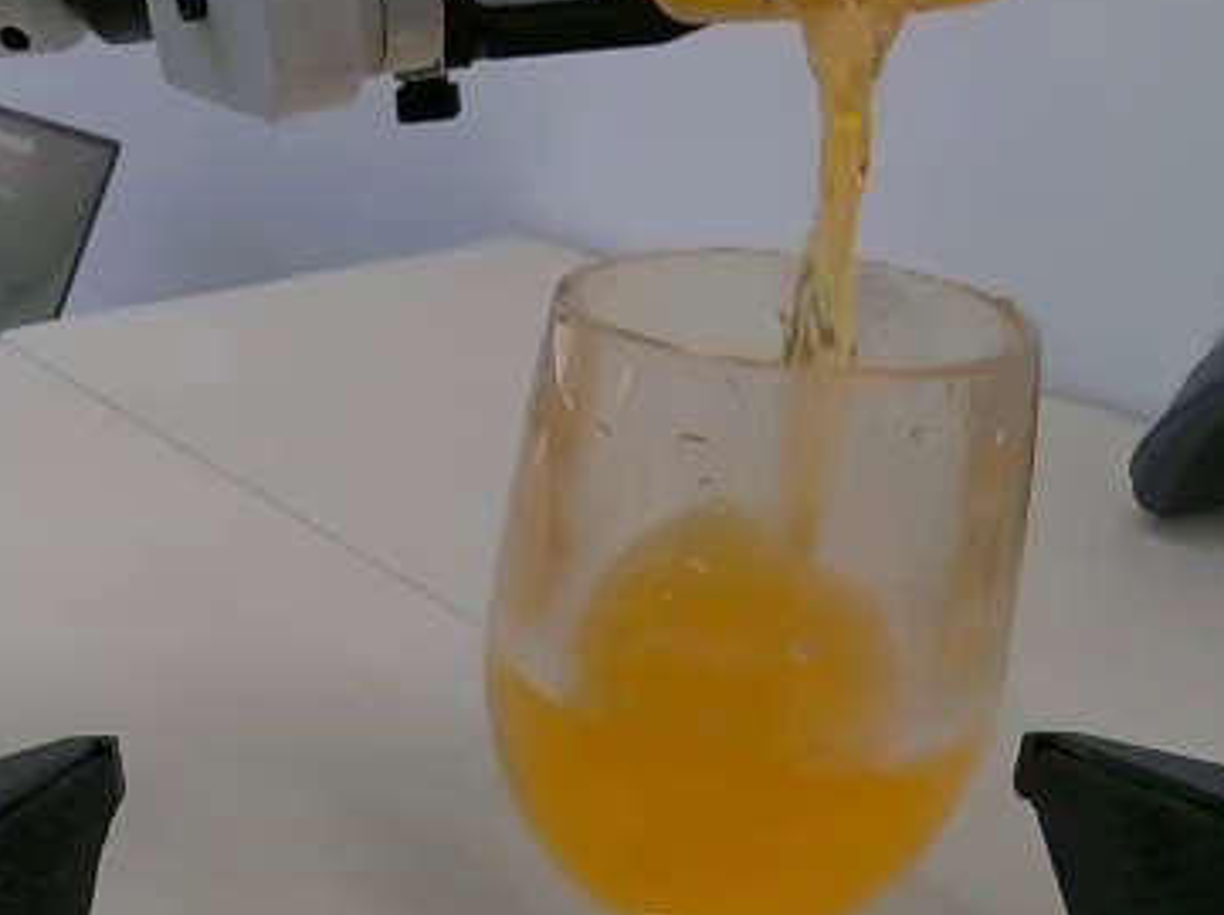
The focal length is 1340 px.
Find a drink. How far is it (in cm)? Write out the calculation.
Location: (720, 787)
Opposite edges: (566, 865), (884, 623)
Size in the image = √((884 − 566)² + (865 − 623)²) = 400 px
Real size ≈ 5.2 cm
Depth = focal length × real size ÷ size in the image = 1340 × 5.2 ÷ 400 = 17.4 cm
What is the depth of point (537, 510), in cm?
16.6
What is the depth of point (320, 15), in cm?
19.2
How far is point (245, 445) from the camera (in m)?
0.593
